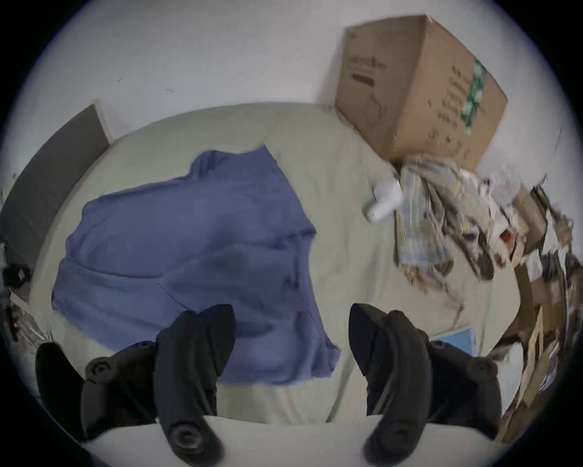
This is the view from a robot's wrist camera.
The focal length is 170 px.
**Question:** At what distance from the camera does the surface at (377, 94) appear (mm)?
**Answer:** About 415 mm.

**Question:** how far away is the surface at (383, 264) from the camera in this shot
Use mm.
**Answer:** About 261 mm.

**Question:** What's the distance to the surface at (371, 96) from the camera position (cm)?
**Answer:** About 45.3 cm.

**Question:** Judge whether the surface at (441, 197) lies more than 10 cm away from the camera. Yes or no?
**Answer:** Yes.

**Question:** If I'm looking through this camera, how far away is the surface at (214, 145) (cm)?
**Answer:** About 43.8 cm.

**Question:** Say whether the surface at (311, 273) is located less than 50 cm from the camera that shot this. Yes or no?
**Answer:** Yes.

